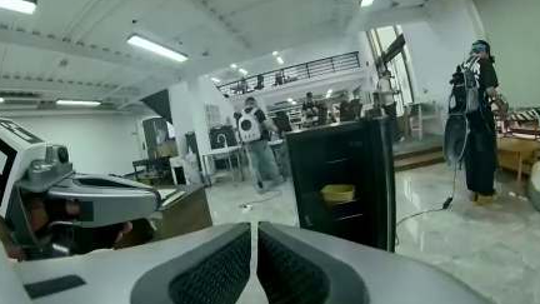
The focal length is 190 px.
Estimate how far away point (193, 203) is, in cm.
127.1
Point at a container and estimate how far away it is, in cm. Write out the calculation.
Pixel: (336, 193)
Opposite edges: (321, 194), (354, 194)
Apparent size = 354 - 321 = 33 px
Physical size ≈ 16.1 cm
Distance from the camera = focal length × physical size / apparent size = 190 × 16.1 / 33 = 92.7 cm
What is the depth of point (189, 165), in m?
4.207
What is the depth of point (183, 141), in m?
4.692
